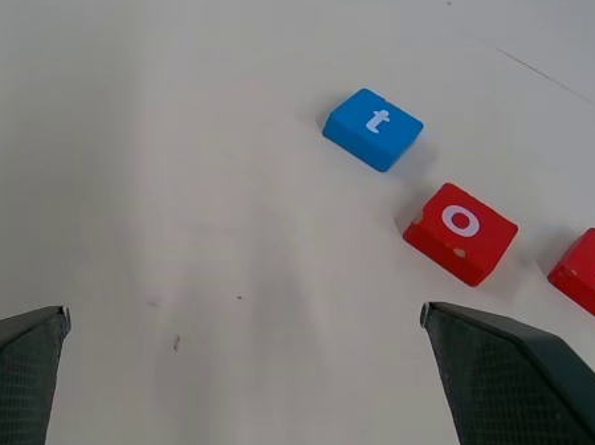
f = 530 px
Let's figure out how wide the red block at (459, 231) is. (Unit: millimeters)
It measures about 31 mm.

